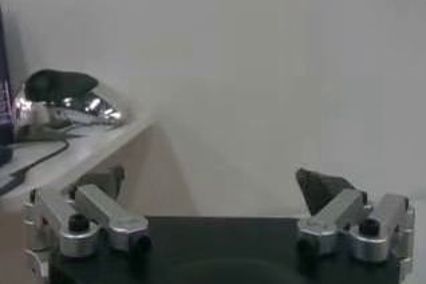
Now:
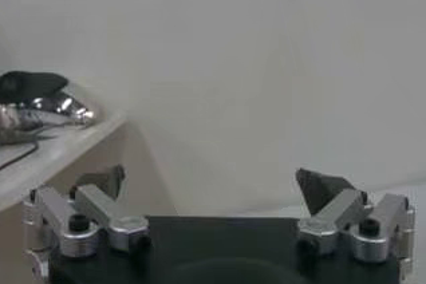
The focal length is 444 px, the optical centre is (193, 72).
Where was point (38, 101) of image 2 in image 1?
[67, 100]
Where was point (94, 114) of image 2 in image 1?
[121, 115]
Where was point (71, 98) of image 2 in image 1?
[100, 98]
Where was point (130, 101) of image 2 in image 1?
[157, 103]
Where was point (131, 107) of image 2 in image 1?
[158, 110]
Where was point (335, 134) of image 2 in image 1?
[360, 146]
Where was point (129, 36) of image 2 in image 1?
[158, 40]
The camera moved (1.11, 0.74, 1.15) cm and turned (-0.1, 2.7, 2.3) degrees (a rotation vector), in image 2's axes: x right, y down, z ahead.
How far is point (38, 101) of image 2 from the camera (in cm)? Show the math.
In image 1: (67, 100)
Lens distortion: small
Without the rotation = (67, 100) rotated by (0.1, -2.7, -2.3) degrees = (45, 105)
Parallax in x = 45 - 38 = 7 px, too small to triangulate
Depth ~ 71.8 cm
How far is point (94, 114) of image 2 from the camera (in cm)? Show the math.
In image 1: (121, 115)
Lens distortion: small
Without the rotation = (121, 115) rotated by (0.1, -2.7, -2.3) degrees = (101, 118)
Parallax in x = 101 - 94 = 7 px, too small to triangulate
Depth ~ 71.8 cm
